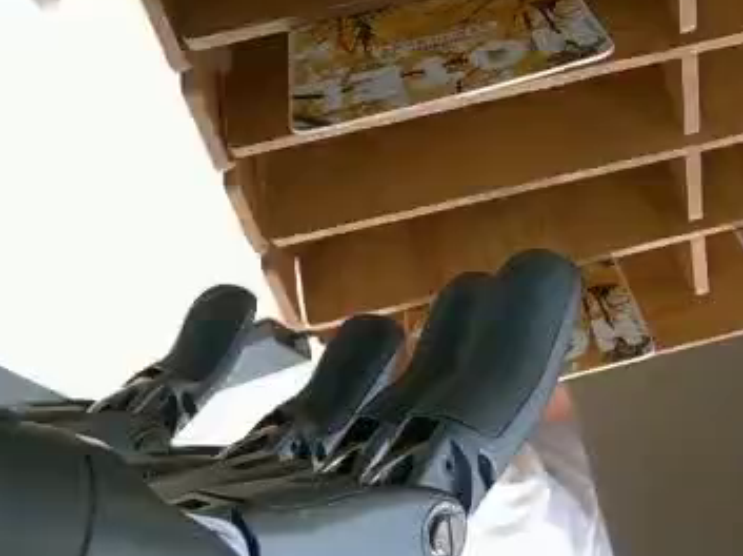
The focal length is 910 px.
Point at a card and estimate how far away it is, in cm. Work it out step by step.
Location: (426, 51)
Edges: (290, 85), (588, 10)
Size in the image = sqrt((588 - 290)**2 + (85 - 10)**2) = 307 px
Real size ~ 5.3 cm
Distance = focal length * real size / size in the image = 910 * 5.3 / 307 = 15.7 cm
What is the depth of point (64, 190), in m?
0.364
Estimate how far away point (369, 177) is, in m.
0.211
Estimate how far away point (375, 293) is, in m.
0.229
